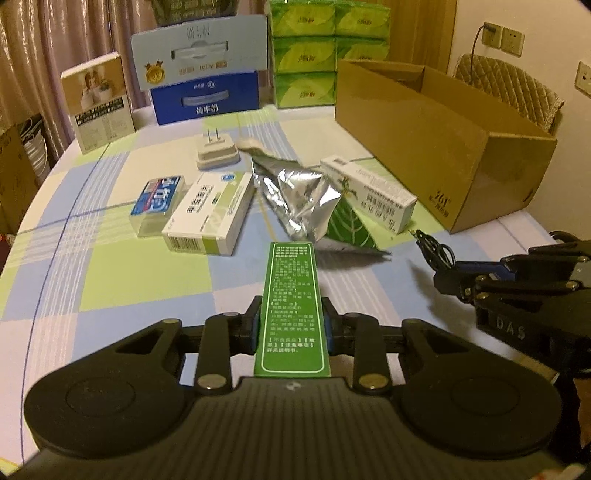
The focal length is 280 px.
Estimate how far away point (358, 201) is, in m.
0.309
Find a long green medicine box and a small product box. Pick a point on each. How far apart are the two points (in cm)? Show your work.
Long green medicine box: pixel (291, 295), depth ≈ 13.2 cm
Small product box: pixel (97, 99), depth ≈ 39.3 cm
Difference across the image ≈ 48.8 cm
Depth difference = 39.3 − 13.2 = 26.1 cm
Distance = √(difference across the image² + depth difference²) = √(48.8² + 26.1²) = 55.3 cm
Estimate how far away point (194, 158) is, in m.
0.404
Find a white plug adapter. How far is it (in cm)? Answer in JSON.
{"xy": [216, 153], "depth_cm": 36.8}
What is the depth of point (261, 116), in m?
0.516
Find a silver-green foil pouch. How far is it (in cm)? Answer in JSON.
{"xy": [306, 199], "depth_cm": 27.2}
